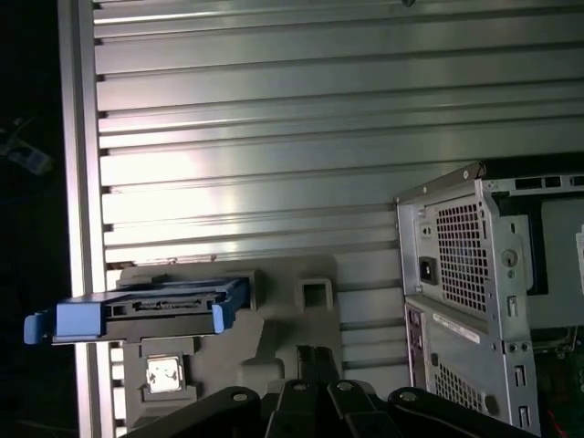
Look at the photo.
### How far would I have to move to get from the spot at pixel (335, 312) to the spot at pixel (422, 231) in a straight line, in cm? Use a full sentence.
A straight line from the spot at pixel (335, 312) to the spot at pixel (422, 231) would be 11.7 centimeters long.

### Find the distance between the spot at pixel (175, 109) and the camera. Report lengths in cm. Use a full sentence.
The range from the camera to the spot at pixel (175, 109) is 37.8 centimeters.

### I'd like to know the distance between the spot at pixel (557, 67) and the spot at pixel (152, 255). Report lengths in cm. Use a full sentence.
The segment joining the spot at pixel (557, 67) and the spot at pixel (152, 255) has a length of 47.6 centimeters.

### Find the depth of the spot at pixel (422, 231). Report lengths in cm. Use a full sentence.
The spot at pixel (422, 231) lies at roughly 34.3 centimeters from the camera.

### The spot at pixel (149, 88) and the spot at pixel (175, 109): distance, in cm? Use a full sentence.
As the crow flies, the spot at pixel (149, 88) to the spot at pixel (175, 109) is 3.7 centimeters.

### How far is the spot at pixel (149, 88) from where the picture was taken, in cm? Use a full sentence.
The spot at pixel (149, 88) sits 37.9 centimeters from the camera.

